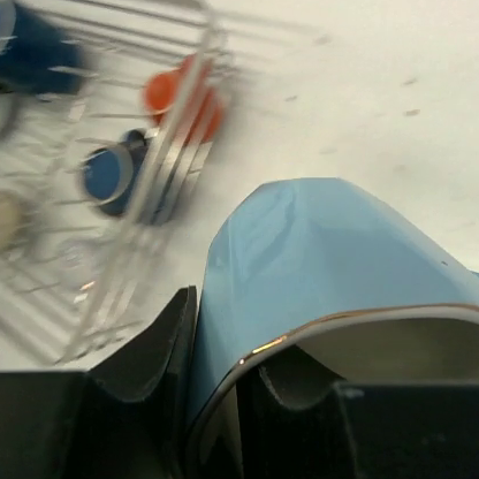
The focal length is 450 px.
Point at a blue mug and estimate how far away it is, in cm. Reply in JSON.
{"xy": [15, 47], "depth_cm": 44.5}
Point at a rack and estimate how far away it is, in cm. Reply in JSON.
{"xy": [135, 32], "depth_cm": 48.8}
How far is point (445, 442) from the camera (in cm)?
3.0
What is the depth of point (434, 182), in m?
0.344
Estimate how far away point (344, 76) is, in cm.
38.5
